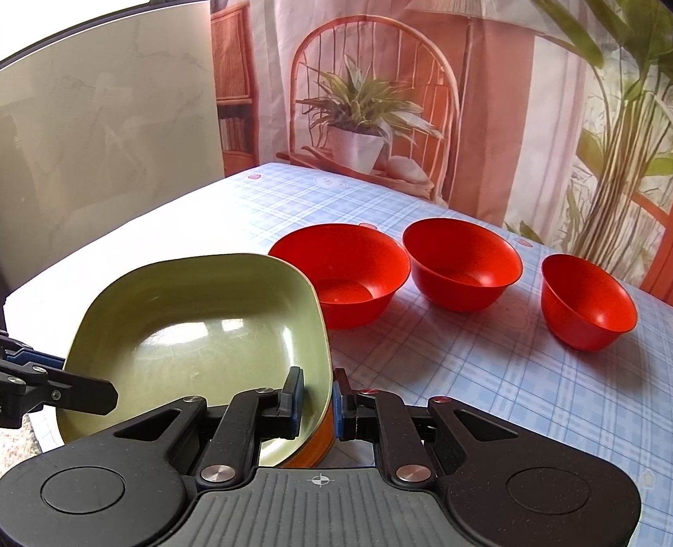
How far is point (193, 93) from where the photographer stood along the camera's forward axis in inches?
37.49

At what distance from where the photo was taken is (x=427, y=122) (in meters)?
0.550

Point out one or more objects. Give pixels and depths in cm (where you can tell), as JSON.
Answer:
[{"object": "orange plate", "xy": [319, 441]}, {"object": "printed backdrop", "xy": [421, 99], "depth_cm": 53.2}, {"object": "pale wall panel", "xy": [88, 143], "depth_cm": 83.2}]

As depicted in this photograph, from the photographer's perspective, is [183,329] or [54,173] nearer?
[183,329]

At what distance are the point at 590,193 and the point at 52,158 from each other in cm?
139.7

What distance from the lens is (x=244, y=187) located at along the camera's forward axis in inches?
21.90

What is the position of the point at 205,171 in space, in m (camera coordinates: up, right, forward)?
(0.378, -0.469, 1.119)

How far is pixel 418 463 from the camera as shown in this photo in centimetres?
5.8

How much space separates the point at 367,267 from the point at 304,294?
0.167 m

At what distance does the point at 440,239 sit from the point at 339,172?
1.494 feet

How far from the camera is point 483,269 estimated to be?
33.0 centimetres

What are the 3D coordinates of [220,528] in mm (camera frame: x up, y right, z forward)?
(-40, -18, 39)

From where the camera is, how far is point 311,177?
0.591 metres

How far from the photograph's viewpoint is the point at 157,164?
1021 millimetres

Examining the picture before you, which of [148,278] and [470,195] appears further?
[470,195]

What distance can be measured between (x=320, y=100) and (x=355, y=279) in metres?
0.518

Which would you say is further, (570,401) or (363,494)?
(570,401)

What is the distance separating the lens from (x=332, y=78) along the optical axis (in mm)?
621
